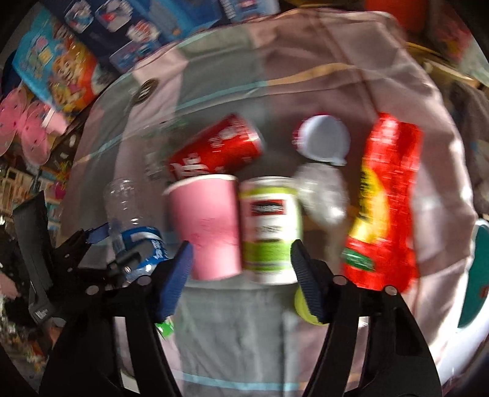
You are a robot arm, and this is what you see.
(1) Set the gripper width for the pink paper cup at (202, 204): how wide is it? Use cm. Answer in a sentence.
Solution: The width across the pink paper cup at (202, 204) works out to 5.6 centimeters.
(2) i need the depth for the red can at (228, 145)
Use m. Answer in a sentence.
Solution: Relative to the camera, the red can at (228, 145) sits at a depth of 0.170 meters.
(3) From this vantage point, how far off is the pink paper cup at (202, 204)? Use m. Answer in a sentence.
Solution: The range from the camera to the pink paper cup at (202, 204) is 0.150 meters.
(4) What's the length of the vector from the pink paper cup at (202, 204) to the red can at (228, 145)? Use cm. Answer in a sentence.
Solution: The straight-line distance between the pink paper cup at (202, 204) and the red can at (228, 145) is 6.1 centimeters.
